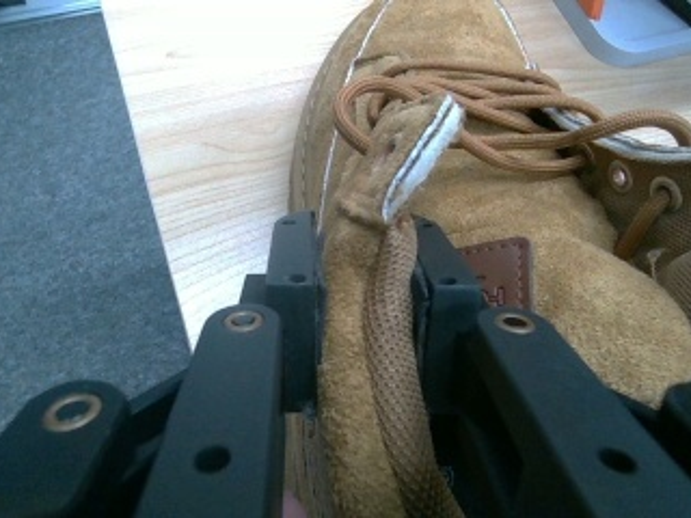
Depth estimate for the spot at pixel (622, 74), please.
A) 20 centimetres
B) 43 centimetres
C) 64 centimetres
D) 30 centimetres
D)
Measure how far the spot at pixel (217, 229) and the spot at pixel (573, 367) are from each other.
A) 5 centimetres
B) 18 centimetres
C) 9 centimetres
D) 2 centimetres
B)
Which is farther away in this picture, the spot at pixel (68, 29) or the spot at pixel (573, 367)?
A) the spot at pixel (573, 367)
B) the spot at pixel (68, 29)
B)
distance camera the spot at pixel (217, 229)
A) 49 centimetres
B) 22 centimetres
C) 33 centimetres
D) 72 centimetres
B)
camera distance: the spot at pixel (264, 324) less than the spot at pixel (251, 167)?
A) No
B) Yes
B)
